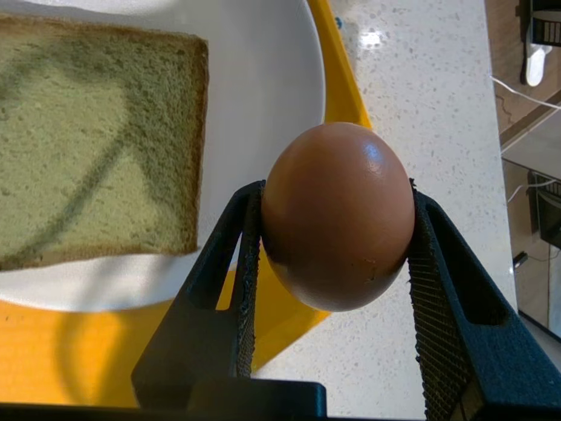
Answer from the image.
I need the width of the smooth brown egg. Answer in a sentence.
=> In reality, the smooth brown egg is 41 mm wide.
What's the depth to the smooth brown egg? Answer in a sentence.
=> The camera depth at the smooth brown egg is 95 mm.
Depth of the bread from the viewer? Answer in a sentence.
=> The bread lies at roughly 149 mm from the camera.
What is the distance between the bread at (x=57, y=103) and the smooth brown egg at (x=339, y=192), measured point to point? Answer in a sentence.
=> The Euclidean distance from the bread at (x=57, y=103) to the smooth brown egg at (x=339, y=192) measures 123 mm.
